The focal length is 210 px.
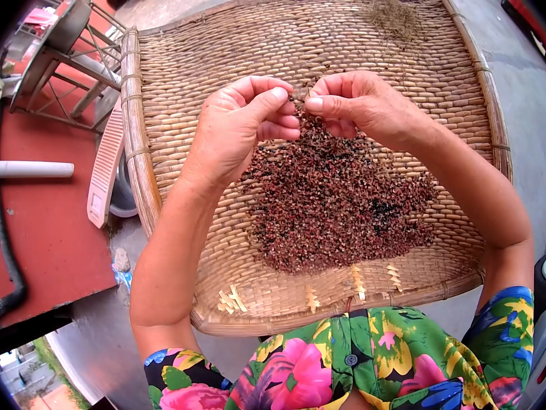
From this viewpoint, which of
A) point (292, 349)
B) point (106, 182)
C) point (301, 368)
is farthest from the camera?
point (106, 182)

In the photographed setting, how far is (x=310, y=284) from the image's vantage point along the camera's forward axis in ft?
1.11

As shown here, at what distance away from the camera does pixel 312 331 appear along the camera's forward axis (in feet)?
0.81

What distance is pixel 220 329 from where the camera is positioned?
0.26m

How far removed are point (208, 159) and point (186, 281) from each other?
0.444ft

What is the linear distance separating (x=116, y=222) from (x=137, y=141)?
0.95 metres

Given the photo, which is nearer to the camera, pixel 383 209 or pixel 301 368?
pixel 301 368

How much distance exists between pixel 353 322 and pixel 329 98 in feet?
0.81

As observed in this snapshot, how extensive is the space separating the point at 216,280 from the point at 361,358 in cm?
25.1

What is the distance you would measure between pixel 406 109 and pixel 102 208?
109.1cm

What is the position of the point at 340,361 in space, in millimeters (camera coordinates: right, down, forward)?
(78, 181, 185)

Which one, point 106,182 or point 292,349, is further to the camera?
point 106,182

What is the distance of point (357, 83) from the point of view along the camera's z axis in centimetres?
15.1

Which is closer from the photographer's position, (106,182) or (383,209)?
(383,209)

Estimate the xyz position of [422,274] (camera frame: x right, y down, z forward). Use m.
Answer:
(0.263, 0.120, 0.287)

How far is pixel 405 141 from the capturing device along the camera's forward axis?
0.15m

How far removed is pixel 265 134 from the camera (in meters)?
0.20

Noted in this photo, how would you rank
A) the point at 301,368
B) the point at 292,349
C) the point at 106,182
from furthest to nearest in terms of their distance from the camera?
1. the point at 106,182
2. the point at 292,349
3. the point at 301,368

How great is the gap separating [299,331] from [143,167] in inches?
12.22

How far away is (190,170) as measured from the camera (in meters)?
0.16

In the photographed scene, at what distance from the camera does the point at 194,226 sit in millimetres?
187

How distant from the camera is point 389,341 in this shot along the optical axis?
179 millimetres

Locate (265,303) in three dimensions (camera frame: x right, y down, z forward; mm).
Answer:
(-15, 173, 342)
